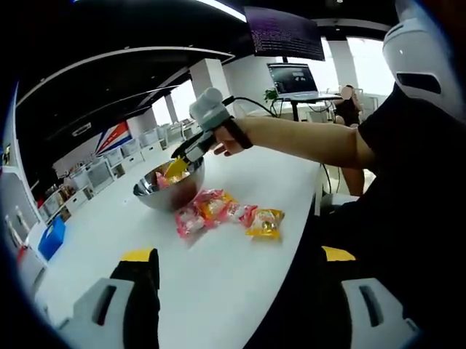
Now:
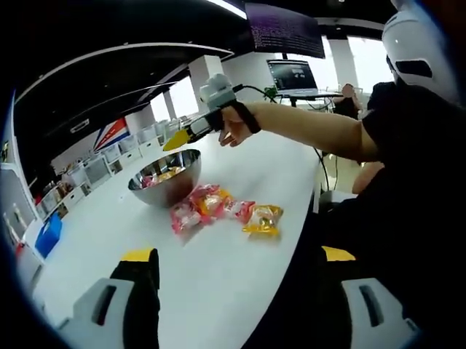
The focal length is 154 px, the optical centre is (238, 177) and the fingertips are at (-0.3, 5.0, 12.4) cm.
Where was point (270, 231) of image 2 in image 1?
[272, 234]
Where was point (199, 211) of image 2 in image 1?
[203, 215]
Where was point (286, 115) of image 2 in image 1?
[278, 129]
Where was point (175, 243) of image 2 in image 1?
[180, 246]
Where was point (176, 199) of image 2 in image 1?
[180, 204]
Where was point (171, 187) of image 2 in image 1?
[175, 192]
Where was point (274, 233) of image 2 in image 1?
[275, 236]
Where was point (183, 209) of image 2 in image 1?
[188, 213]
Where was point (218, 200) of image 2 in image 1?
[222, 204]
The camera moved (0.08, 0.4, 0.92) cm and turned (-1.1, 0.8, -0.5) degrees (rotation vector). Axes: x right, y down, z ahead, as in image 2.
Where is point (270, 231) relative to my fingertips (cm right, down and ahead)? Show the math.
Same point in image 1: (272, 234)
Lens distortion: small
Without the rotation = (272, 234) rotated by (1.1, -0.8, 0.5) degrees = (269, 231)
Disparity in x = 269 - 270 = -1 px, too small to triangulate
Depth by eye ≈ 20.5 cm
Right of the camera ≈ 4.5 cm
Down from the camera ≈ 7.7 cm
From the fingertips = (right, down, depth) - fingertips = (4.5, 7.7, 20.5) - (-0.3, 5.0, 12.4) = (4.8, 2.7, 8.1) cm
Between the fingers? no
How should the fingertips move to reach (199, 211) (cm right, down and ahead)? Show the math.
Same point in image 1: (203, 215)
Lens distortion: small
Without the rotation = (203, 215) rotated by (1.1, -0.8, 0.5) degrees = (201, 212)
Disparity in x = 201 - 199 = 2 px, too small to triangulate
Depth by eye ≈ 28.6 cm
Right of the camera ≈ -7.6 cm
Down from the camera ≈ 6.6 cm
From the fingertips = (right, down, depth) - fingertips = (-7.6, 6.6, 28.6) - (-0.3, 5.0, 12.4) = (-7.3, 1.6, 16.2) cm
Between the fingers? no
